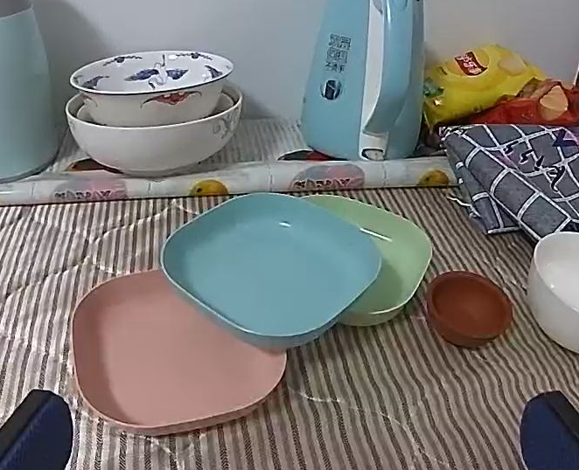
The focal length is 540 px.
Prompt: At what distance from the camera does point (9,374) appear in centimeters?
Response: 35.0 centimetres

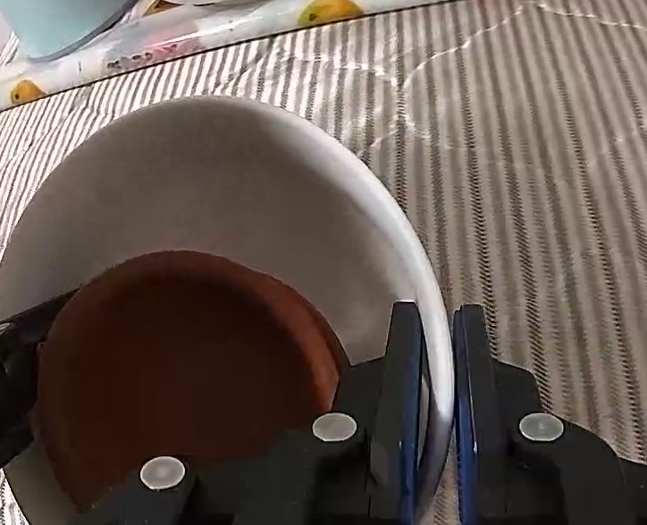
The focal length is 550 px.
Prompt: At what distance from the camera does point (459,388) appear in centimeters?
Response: 9.2 centimetres

